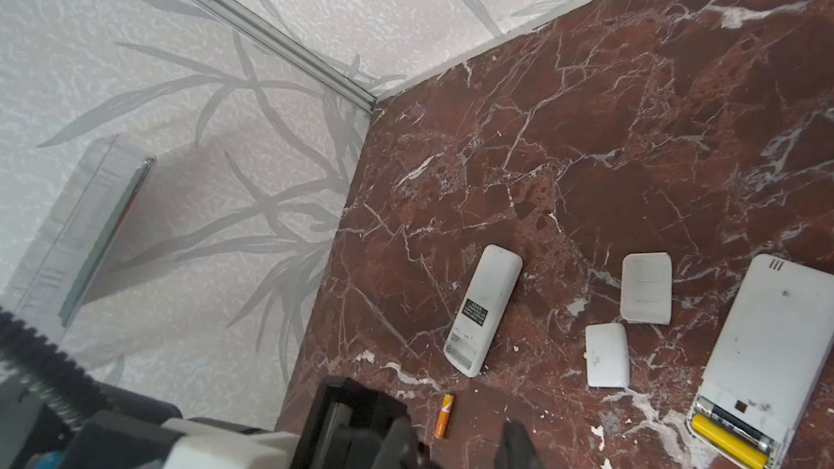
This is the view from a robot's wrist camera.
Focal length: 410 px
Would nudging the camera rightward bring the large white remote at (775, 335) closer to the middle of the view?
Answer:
yes
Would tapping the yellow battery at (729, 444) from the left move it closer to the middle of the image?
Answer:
no
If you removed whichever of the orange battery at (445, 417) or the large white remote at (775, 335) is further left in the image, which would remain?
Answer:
the large white remote
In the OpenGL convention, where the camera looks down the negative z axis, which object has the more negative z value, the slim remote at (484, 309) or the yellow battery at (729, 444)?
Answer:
the slim remote
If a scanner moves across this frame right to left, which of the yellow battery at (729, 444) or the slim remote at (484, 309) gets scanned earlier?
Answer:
the yellow battery
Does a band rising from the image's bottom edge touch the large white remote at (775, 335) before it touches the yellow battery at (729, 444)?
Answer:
no
